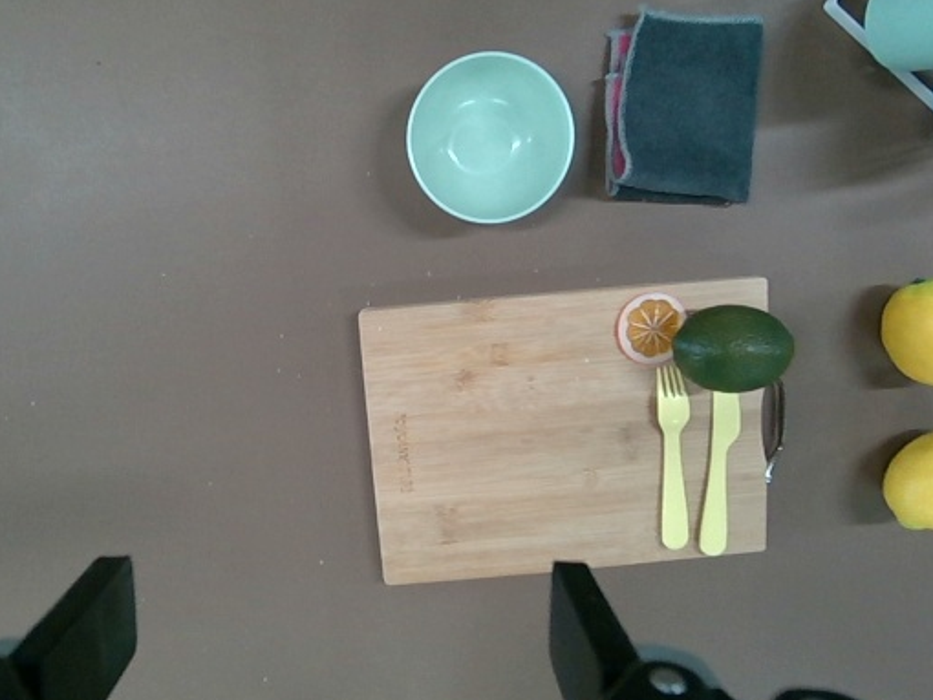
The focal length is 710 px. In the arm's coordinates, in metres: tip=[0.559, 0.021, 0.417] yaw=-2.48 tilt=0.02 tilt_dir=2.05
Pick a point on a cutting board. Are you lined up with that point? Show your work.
Cutting board: pixel (514, 435)
Spot straight below the gripper: (379, 327)
Error right in the image ≈ 0.111 m
Error up in the image ≈ -0.092 m
Image right, in the arm's axes = (cos(yaw), sin(yaw)) = (cos(-2.48), sin(-2.48)) = (-0.789, -0.614)
Image up, in the arm's axes = (-sin(yaw), cos(yaw)) = (0.614, -0.789)
Move = error right × image right + error up × image up = 0.111 × (-0.789, -0.614) + (-0.092) × (0.614, -0.789) = (-0.144, 0.004) m
Goal = tip + move = (0.559, 0.021) + (-0.144, 0.004) = (0.415, 0.025) m
Length of the move = √((-0.144)² + 0.004²) = 0.144 m
Lined up (within 0.02 m)? 0.144 ≥ 0.02, so no
